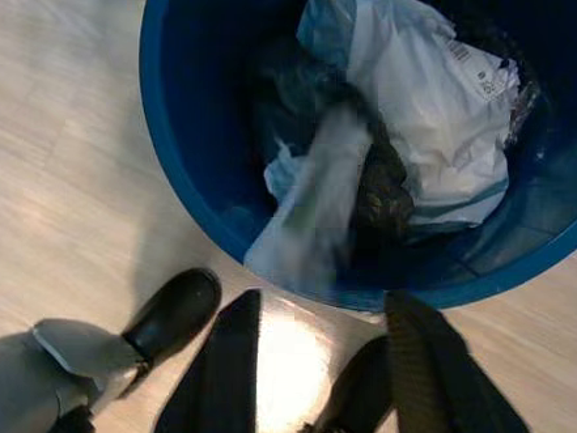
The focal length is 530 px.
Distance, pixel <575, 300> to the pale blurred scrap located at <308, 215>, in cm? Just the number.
39.4
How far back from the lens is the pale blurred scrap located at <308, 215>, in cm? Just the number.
32.4
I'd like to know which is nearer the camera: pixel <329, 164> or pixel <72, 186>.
pixel <329, 164>
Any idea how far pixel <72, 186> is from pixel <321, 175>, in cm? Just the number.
38.1
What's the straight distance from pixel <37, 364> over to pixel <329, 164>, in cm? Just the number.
22.0
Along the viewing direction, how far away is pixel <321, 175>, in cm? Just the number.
34.8
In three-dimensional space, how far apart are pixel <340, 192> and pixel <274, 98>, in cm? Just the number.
11.4
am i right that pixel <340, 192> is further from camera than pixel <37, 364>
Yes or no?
yes
